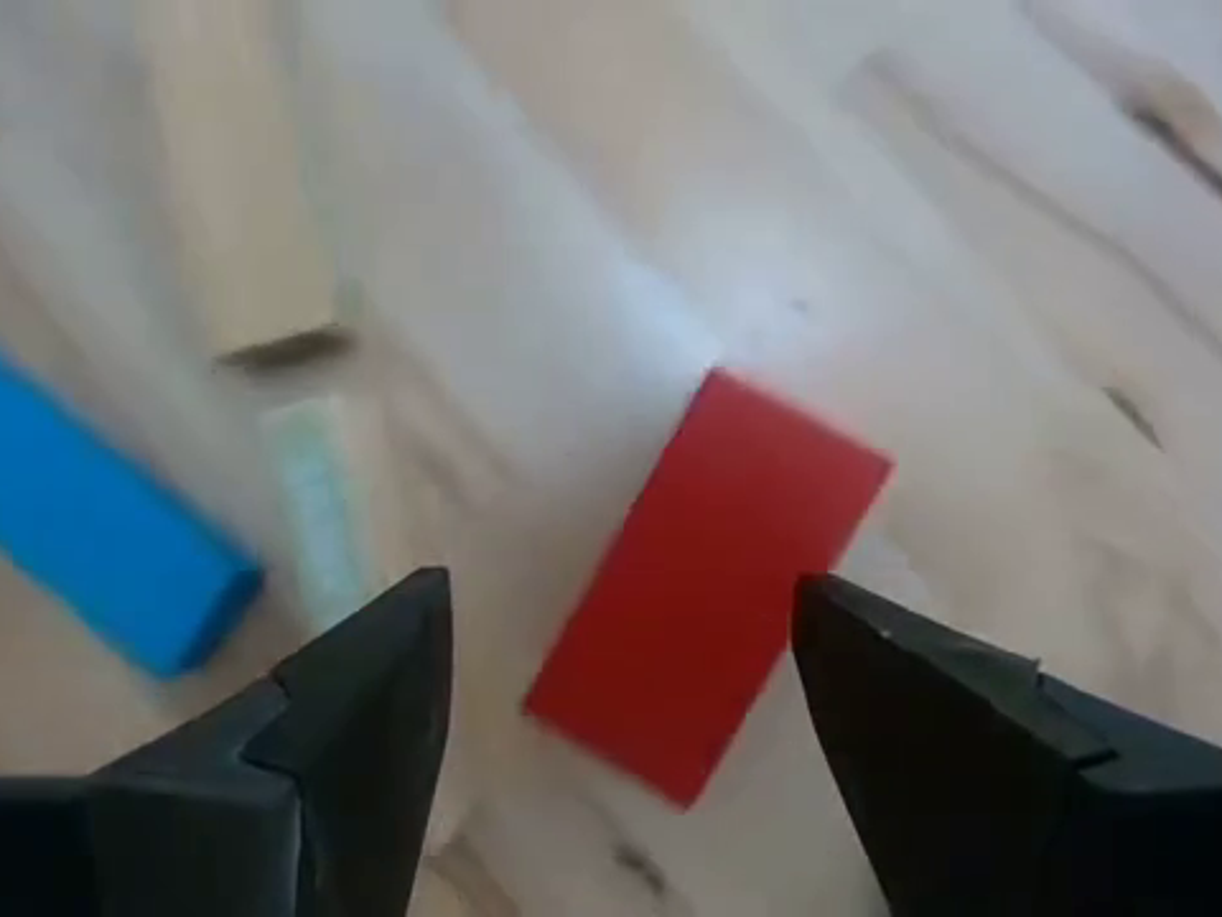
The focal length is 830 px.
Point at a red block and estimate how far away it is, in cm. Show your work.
Pixel: (709, 584)
Opposite edges: (601, 758), (805, 411)
Apparent size = √((805 - 601)² + (758 - 411)²) = 403 px
Physical size ≈ 6.0 cm
Distance from the camera = focal length · physical size / apparent size = 830 · 6.0 / 403 = 12.4 cm
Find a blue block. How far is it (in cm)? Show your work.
Pixel: (64, 541)
Opposite edges: (14, 564), (112, 447)
Apparent size = √((112 - 14)² + (564 - 447)²) = 153 px
Physical size ≈ 2.8 cm
Distance from the camera = focal length · physical size / apparent size = 830 · 2.8 / 153 = 15.2 cm
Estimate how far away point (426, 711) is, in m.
0.09
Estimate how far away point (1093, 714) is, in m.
0.07
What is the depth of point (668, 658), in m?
0.12
